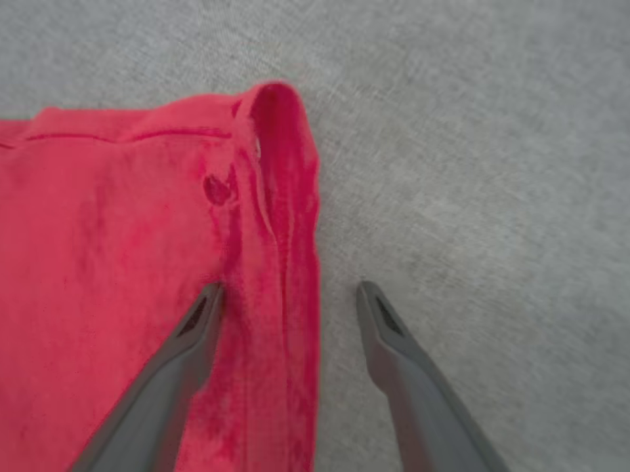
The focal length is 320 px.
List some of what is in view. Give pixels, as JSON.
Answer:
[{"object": "rolled hem", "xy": [283, 196]}]

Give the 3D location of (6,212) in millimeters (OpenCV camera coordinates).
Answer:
(-126, -10, 117)

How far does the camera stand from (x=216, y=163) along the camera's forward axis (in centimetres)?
11.5

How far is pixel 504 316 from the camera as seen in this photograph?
0.119 m

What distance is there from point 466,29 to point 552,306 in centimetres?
10.6

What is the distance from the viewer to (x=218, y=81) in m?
0.119

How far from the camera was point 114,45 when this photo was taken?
0.118 m

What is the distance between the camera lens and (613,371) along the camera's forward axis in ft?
0.394

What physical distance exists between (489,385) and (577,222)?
0.066 metres

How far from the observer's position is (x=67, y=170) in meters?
0.117

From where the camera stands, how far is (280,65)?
0.120 meters

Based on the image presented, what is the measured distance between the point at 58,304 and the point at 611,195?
0.704ft

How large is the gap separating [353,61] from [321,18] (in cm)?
2.2

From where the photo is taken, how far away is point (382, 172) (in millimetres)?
120

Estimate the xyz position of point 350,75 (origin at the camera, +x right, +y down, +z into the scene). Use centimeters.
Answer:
(1.3, -6.0, 12.2)
